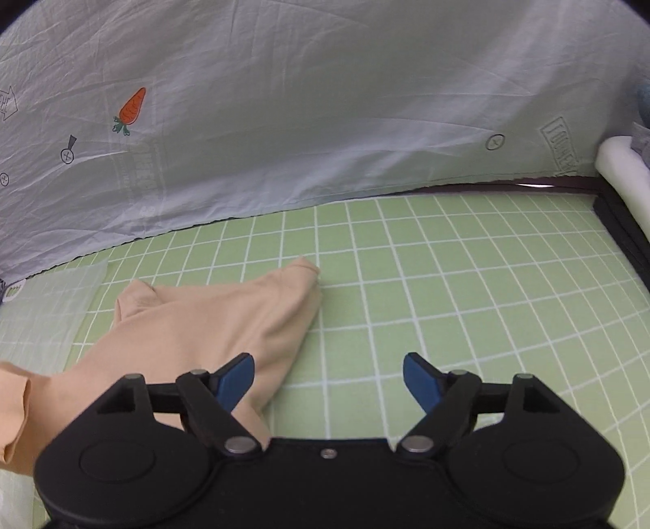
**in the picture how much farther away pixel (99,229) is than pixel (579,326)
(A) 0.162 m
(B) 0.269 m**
A

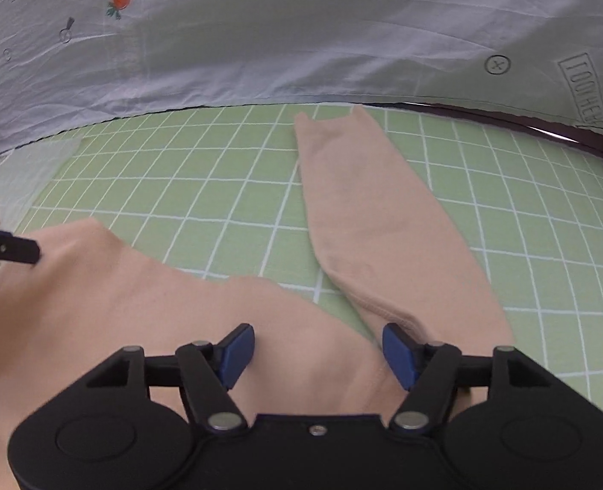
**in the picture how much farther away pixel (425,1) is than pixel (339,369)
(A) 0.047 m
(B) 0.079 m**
B

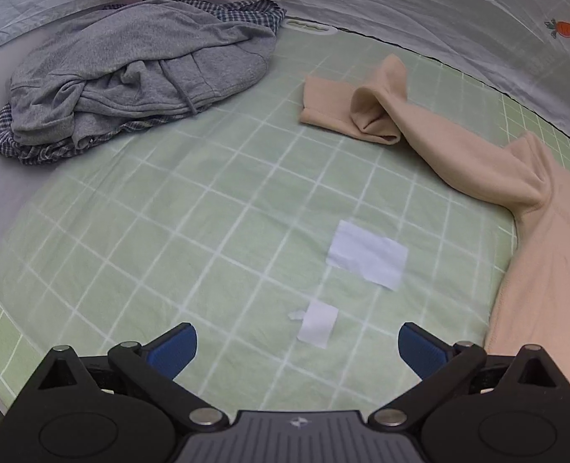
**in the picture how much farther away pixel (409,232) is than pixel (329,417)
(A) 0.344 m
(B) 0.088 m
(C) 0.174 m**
C

